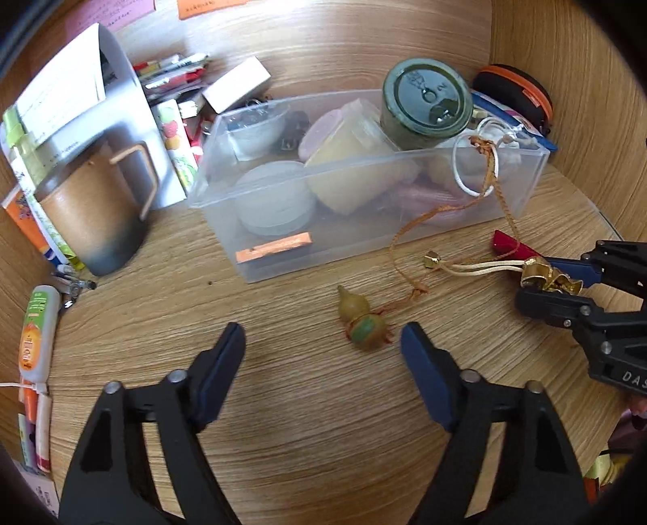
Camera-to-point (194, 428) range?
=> about 2.2 inches
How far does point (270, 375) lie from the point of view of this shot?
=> about 4.7 inches
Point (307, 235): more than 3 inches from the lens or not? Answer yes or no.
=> yes
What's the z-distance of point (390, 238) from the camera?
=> about 6.4 inches
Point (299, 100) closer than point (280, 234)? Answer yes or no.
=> no
